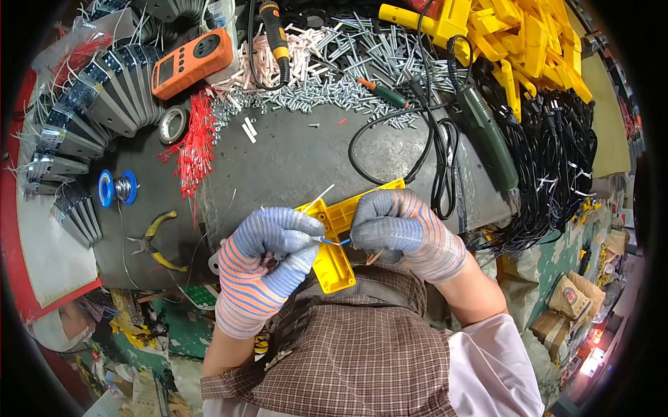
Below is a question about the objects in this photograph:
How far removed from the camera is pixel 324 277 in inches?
10.66

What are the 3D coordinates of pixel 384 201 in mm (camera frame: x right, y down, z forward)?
(52, -4, 182)

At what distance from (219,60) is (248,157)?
142 millimetres

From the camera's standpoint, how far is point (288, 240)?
0.15 m

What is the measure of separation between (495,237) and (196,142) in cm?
66.7

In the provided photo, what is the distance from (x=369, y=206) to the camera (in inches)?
7.09

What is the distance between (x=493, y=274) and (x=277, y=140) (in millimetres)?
648

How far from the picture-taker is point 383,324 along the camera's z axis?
0.22 m

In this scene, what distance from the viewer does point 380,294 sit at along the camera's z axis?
31.7 cm

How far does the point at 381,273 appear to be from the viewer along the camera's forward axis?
14.19 inches

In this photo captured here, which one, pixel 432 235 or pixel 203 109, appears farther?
pixel 203 109

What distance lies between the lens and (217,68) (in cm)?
22.0

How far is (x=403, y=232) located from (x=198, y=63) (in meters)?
0.30

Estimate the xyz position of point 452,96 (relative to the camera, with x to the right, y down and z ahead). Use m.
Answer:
(0.209, -0.178, 0.269)

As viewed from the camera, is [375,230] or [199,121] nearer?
[375,230]

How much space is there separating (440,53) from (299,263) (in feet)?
1.30

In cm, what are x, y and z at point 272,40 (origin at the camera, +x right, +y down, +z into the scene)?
(-5.4, -17.1, 16.7)

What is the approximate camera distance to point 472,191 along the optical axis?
0.28 m

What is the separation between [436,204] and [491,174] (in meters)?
0.14

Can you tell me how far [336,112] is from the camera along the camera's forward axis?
26.8cm
